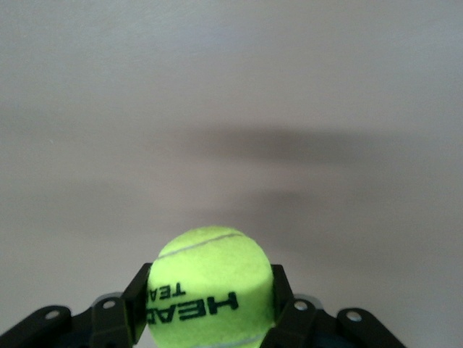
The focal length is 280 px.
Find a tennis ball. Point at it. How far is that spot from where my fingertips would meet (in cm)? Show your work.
Where the fingertips would meet: pixel (214, 277), depth: about 16.4 cm
Tennis ball: pixel (210, 299), depth: about 11.8 cm
Ahead = object depth - fingertip depth = 11.8 - 16.4 = -4.6 cm
Right of the fingertips: about 0.1 cm
Down from the fingertips: about -0.8 cm
Total distance = sqrt(ahead^2 + right^2 + down^2) = sqrt((-4.6)^2 + 0.1^2 + (-0.8)^2) = 4.7 cm
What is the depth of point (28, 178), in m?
0.265
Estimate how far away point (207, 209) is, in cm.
27.9
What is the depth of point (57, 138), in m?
0.253
